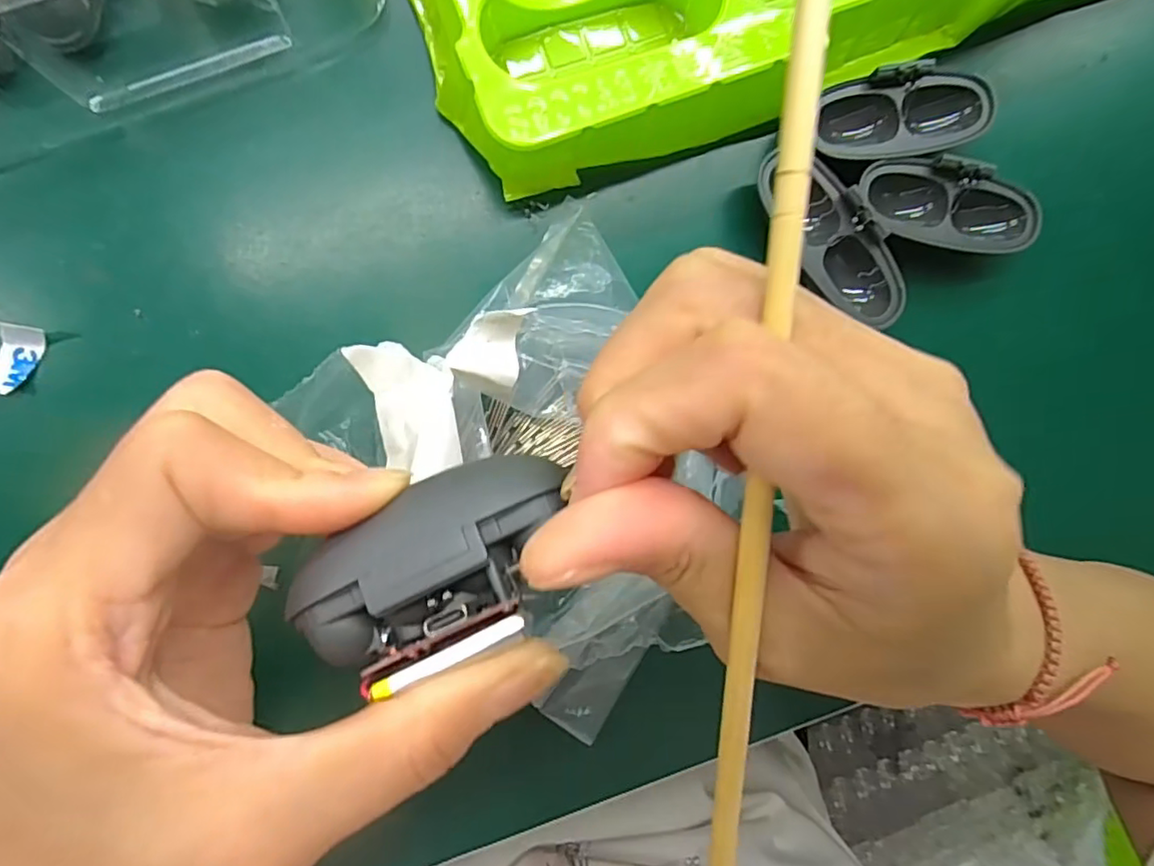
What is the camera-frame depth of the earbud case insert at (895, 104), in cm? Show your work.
Edge pixels: (818, 124), (993, 99)
Physical size parallel to the image plane ≈ 5.9 cm
Size in the image = √((993 − 818)² + (124 − 99)²) = 177 px
Focal length ≈ 600 px
Distance = focal length × physical size ÷ size in the image = 600 × 5.9 ÷ 177 = 20.0 cm
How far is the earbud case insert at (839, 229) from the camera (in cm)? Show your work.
Edge pixels: (773, 149), (875, 328)
Physical size parallel to the image plane ≈ 6.9 cm
Size in the image = √((875 − 773)² + (328 − 149)²) = 206 px
Distance = focal length × physical size ÷ size in the image = 600 × 6.9 ÷ 206 = 20.1 cm
